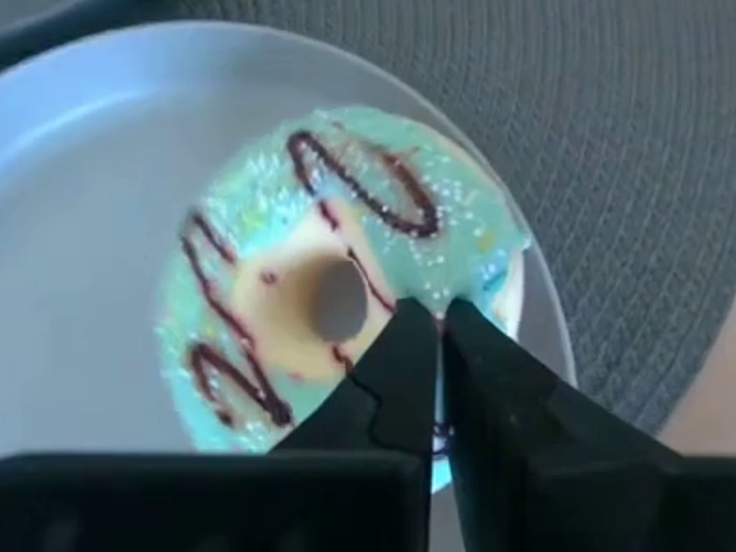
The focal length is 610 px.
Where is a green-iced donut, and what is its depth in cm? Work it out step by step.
Location: (327, 306)
Edges: (162, 340), (495, 182)
Apparent span = √((495 - 162)² + (340 - 182)²) = 369 px
True span ≈ 7.6 cm
Distance = focal length × true span / apparent span = 610 × 7.6 / 369 = 12.6 cm
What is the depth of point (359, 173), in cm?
12.3
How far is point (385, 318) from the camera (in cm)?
11.8
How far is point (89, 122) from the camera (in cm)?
16.9
